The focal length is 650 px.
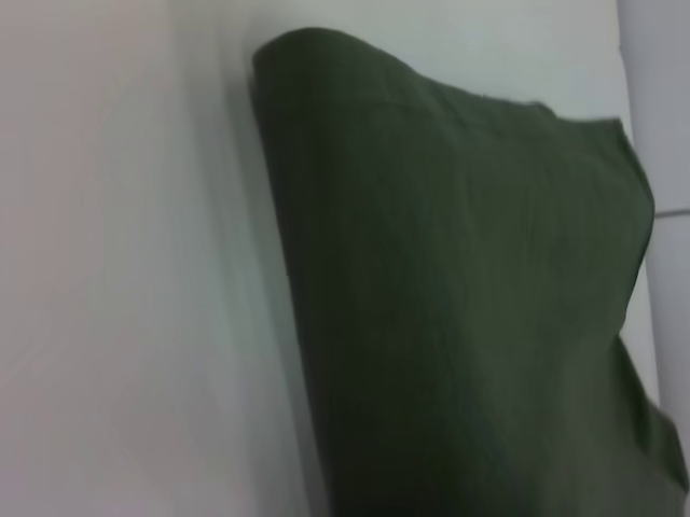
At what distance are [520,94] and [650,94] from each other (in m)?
0.39

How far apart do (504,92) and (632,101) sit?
41.6 centimetres

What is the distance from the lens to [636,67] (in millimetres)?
706

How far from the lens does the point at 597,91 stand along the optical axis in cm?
58.1

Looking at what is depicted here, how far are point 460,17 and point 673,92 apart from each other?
0.47 m

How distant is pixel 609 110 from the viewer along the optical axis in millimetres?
612

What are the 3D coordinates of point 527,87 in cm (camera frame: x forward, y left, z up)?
(40.3, -11.6, 10.7)

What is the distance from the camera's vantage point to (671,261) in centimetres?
67.8

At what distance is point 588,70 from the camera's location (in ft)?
1.82

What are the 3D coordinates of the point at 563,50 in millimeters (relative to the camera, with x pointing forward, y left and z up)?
(490, -167, 158)

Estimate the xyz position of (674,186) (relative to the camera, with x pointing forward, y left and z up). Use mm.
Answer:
(679, -345, 78)

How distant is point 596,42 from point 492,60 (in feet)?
1.00

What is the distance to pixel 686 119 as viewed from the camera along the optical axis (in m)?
0.68

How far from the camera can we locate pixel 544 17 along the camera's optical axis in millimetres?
458

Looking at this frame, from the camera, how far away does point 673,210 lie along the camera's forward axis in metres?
0.68

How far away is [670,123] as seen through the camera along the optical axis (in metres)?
0.69

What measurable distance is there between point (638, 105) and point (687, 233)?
145mm
